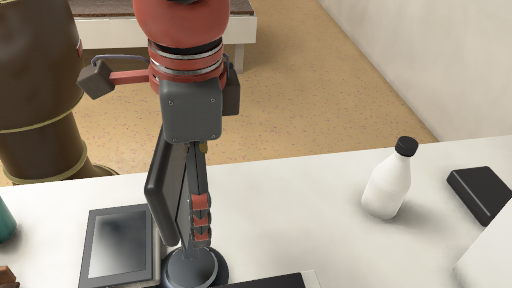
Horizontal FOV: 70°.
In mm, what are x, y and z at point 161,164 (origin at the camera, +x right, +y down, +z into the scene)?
(-90, 19, 346)

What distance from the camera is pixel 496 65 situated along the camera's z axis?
175.6cm

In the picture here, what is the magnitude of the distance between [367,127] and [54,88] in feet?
5.828

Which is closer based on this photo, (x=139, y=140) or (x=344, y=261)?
(x=344, y=261)

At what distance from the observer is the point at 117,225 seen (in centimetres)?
57.4

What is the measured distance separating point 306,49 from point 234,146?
1.317 meters

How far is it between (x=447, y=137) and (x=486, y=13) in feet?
2.261

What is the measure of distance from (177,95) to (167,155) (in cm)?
8.5

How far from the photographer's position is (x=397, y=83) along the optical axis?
2.549m

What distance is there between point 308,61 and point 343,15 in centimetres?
76.9

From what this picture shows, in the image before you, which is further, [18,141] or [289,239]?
[18,141]

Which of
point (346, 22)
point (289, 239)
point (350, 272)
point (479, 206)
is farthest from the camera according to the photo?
point (346, 22)

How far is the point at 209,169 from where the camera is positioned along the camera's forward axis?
0.719 metres

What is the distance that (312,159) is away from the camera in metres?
0.761

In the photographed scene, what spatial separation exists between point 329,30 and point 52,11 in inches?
107.52

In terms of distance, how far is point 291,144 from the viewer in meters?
2.075

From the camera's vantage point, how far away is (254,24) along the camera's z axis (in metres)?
2.338

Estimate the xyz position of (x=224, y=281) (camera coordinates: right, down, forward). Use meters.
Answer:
(-0.047, 0.203, 0.539)

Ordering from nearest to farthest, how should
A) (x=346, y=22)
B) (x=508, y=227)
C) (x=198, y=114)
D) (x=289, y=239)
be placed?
(x=198, y=114) < (x=508, y=227) < (x=289, y=239) < (x=346, y=22)

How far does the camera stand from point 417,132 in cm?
224.0

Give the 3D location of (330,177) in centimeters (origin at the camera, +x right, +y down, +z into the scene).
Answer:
(14.8, 6.7, 72.6)

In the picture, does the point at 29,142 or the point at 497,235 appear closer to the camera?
the point at 497,235

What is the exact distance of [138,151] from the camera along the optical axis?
194.7 cm
